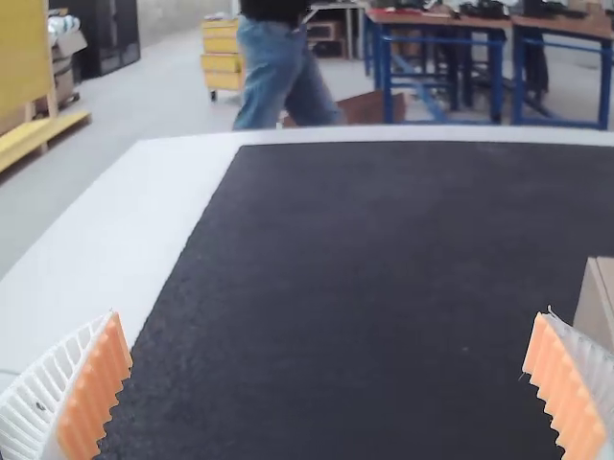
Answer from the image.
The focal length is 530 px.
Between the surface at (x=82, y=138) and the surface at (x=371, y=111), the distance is 259 cm.
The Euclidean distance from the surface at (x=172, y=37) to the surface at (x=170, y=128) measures 543 cm.
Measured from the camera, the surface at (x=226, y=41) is 440 cm away.
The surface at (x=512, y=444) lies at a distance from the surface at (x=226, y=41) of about 463 cm.
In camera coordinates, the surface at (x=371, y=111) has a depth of 310 cm.
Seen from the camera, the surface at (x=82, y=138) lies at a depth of 406 cm.
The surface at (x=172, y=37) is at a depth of 847 cm.
